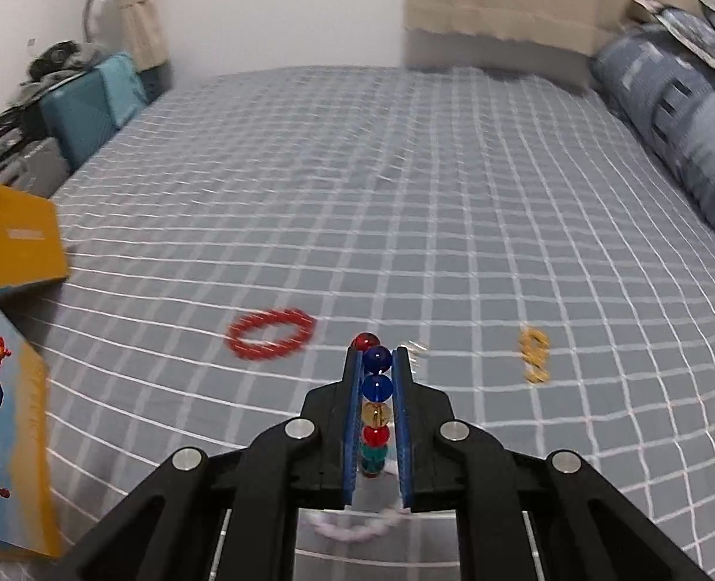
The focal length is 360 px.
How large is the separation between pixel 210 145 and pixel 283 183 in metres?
0.295

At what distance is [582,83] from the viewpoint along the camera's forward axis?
838 millimetres

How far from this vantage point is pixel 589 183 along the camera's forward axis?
1.797ft

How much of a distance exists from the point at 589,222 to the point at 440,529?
1.575ft

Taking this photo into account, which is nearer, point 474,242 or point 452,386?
point 452,386

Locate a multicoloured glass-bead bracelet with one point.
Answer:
(376,400)

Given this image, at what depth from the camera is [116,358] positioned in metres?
0.325

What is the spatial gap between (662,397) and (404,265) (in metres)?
0.321

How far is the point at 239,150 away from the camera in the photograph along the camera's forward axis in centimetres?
69.9

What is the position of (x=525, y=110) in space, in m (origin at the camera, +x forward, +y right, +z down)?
(0.741, 0.409, -0.439)

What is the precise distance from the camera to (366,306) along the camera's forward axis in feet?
1.219

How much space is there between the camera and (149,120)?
2.824 ft

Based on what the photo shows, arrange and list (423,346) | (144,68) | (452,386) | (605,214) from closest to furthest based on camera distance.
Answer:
(452,386) → (423,346) → (605,214) → (144,68)

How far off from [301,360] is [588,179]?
60.5 cm

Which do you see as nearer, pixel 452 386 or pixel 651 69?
pixel 452 386

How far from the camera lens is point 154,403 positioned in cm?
28.9

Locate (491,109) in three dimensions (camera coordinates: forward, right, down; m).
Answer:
(0.751, 0.319, -0.434)

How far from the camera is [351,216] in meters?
0.496
